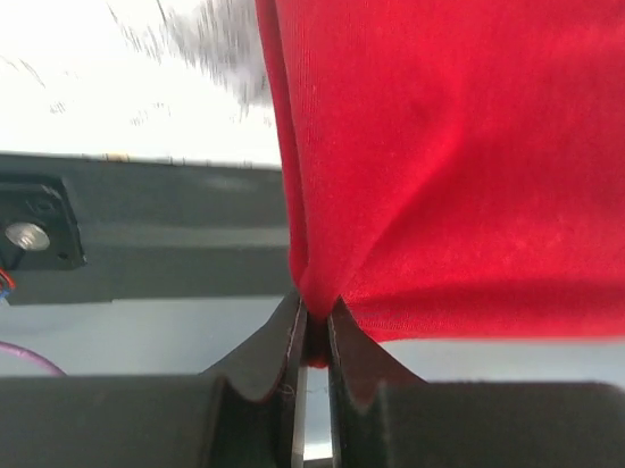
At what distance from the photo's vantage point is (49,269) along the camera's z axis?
274 millimetres

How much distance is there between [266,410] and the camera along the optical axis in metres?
0.060

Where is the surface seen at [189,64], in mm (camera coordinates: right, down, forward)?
(-54, -75, 197)

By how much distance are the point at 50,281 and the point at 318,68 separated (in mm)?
231

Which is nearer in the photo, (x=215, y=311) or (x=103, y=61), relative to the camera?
(x=103, y=61)

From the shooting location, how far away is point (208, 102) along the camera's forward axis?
0.212 m

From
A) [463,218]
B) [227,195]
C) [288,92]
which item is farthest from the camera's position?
[227,195]

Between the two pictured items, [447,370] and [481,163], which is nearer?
[481,163]

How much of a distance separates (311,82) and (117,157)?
117 mm

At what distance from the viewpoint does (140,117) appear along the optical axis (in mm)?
213

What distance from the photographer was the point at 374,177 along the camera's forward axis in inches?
7.30

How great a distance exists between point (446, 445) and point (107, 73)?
0.210 meters

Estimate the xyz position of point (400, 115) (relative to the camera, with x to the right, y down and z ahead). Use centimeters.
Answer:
(3.7, -4.9, 18.6)

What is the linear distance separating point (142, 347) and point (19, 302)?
98 mm

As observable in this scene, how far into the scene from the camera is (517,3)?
18.3 centimetres

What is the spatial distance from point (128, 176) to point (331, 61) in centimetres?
12.9

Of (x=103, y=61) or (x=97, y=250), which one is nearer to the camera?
(x=103, y=61)

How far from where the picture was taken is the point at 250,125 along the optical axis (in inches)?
8.88

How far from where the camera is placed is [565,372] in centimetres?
51.2

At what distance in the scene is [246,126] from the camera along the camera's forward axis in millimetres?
225

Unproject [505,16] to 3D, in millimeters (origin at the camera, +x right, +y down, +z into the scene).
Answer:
(80, -90, 184)

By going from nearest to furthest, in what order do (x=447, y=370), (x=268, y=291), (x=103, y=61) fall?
(x=103, y=61) → (x=268, y=291) → (x=447, y=370)

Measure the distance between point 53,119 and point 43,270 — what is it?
112 mm
